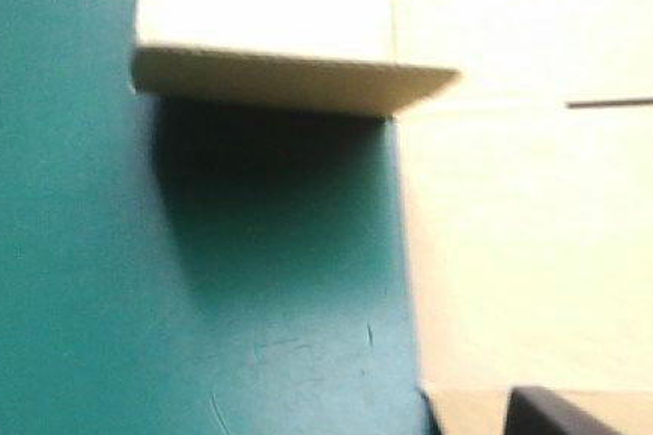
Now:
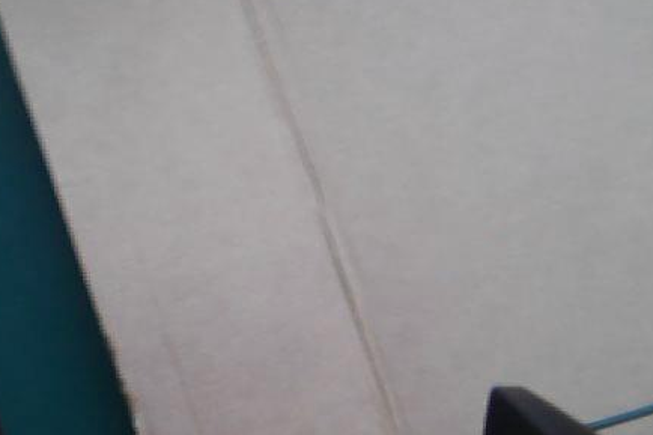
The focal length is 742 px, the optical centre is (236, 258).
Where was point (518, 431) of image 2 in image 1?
on the gripper
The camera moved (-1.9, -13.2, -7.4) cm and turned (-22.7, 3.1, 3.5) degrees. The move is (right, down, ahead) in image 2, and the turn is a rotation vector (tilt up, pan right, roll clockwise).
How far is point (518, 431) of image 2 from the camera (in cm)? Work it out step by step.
Match in image 1: it moves with the camera, so can't triangulate
Estimated depth ≈ 10.5 cm
